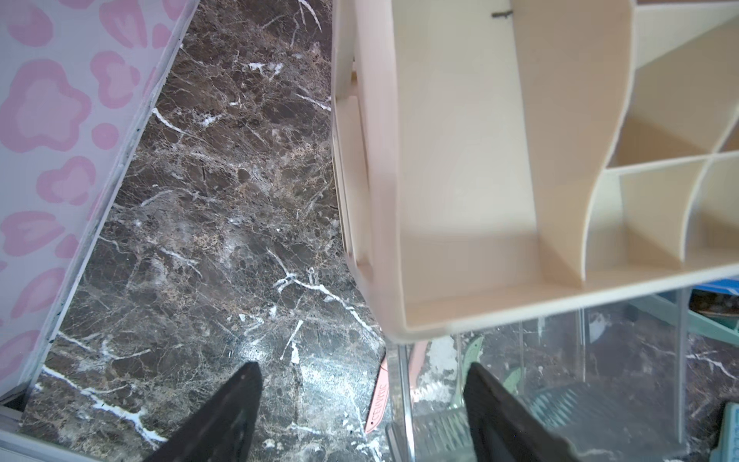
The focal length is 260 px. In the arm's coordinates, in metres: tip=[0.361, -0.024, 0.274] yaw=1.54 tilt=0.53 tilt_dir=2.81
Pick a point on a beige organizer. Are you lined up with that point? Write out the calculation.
Beige organizer: pixel (537, 137)
Where the gripper would land: (329, 276)
Error right in the image ≈ 0.092 m
Error up in the image ≈ 0.094 m
Image right, in the arm's axes = (cos(yaw), sin(yaw)) = (cos(1.54), sin(1.54)) = (0.031, 1.000)
Image up, in the arm's axes = (-sin(yaw), cos(yaw)) = (-1.000, 0.031)
Move = error right × image right + error up × image up = 0.092 × (0.031, 1.000) + 0.094 × (-1.000, 0.031) = (-0.091, 0.095) m
New position = tip + move = (0.361, -0.024) + (-0.091, 0.095) = (0.270, 0.071) m
Length of the move = √((-0.091)² + 0.095²) = 0.132 m
Lined up (within 0.02 m)? 0.132 ≥ 0.02, so no
